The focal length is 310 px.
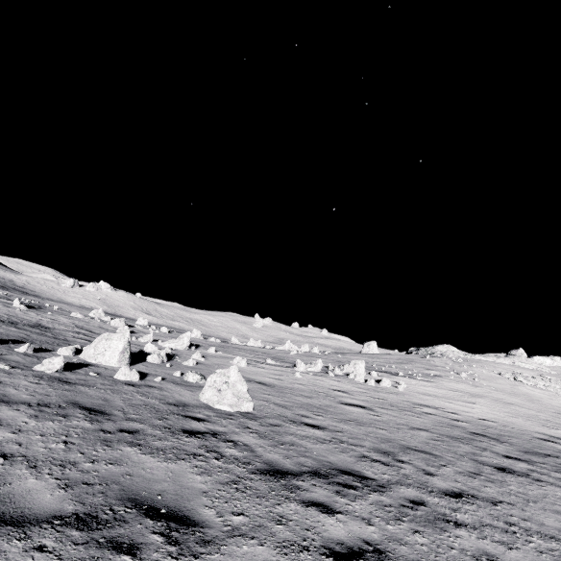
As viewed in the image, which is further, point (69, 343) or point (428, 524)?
point (69, 343)

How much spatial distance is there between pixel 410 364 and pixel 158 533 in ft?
127

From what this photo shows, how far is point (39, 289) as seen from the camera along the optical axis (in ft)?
214

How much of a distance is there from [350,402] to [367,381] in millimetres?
7359

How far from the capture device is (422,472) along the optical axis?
7508 millimetres

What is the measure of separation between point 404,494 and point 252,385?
8.95 metres

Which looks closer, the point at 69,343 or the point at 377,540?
the point at 377,540

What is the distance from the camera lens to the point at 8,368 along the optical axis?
848 cm

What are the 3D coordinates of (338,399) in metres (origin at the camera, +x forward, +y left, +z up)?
(15.13, -2.89, -5.93)

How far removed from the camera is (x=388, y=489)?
6.12m

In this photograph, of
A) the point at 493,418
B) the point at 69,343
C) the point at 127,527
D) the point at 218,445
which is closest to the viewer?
the point at 127,527

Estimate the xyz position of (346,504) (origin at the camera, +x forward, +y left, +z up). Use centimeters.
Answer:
(512, -111, -379)

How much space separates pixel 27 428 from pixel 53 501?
2.36 metres

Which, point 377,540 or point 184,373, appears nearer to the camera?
point 377,540

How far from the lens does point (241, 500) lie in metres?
4.54

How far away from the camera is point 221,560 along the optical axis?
10.8ft

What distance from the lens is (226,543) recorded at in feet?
11.7

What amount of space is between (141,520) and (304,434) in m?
5.60

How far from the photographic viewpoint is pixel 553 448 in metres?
13.5

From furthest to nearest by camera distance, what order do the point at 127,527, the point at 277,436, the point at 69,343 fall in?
the point at 69,343
the point at 277,436
the point at 127,527

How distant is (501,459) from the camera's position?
10245mm

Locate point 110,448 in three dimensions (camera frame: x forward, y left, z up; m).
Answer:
(5.28, 2.90, -2.89)

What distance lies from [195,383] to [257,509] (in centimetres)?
835
